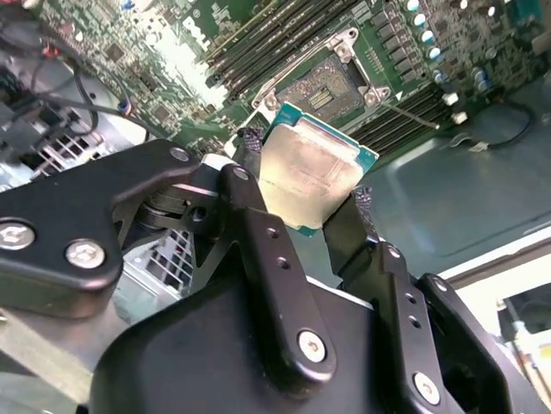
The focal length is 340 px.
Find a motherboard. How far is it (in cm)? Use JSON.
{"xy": [394, 72], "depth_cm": 27.8}
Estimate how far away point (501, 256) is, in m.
0.192
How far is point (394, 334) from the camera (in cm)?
7.8
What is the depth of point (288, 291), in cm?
7.1
